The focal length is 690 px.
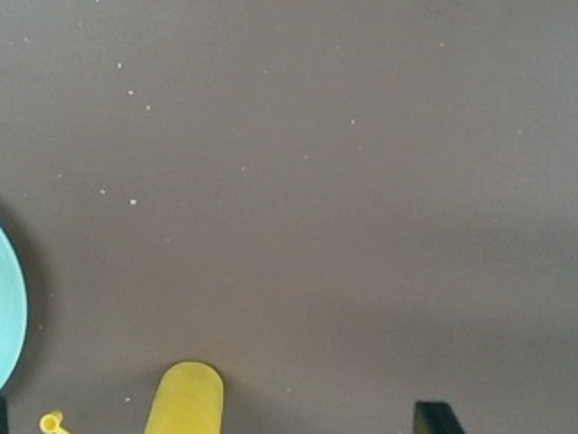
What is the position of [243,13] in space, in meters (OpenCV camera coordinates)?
(-0.031, -0.139, 0.461)

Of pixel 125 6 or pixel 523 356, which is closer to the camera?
pixel 125 6

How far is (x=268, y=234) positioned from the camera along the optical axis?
1.612ft

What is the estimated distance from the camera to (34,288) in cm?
50.3

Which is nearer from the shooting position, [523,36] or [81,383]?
[523,36]

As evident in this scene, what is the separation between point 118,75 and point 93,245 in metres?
0.123

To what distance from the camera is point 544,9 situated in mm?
457

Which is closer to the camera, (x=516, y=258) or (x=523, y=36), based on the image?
(x=523, y=36)

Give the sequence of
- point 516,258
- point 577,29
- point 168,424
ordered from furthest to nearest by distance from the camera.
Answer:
point 516,258, point 577,29, point 168,424

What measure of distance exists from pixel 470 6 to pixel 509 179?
12.1 centimetres

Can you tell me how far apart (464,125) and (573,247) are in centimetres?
11.5

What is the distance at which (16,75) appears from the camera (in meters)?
0.471

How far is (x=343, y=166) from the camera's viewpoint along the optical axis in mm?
481

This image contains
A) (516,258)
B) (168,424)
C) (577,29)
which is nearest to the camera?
(168,424)

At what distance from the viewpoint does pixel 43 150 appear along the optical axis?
0.482 metres

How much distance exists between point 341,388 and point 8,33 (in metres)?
0.347

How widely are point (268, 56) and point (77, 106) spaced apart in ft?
0.454

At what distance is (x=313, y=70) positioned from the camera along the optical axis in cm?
46.8

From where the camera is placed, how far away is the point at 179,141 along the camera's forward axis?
47.9cm

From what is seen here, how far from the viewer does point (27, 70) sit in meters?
0.470

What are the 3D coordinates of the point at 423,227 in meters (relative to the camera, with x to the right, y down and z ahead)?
(0.093, 0.007, 0.488)

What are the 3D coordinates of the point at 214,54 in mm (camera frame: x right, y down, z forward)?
(-51, -112, 466)

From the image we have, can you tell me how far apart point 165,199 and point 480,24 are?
24.8 centimetres
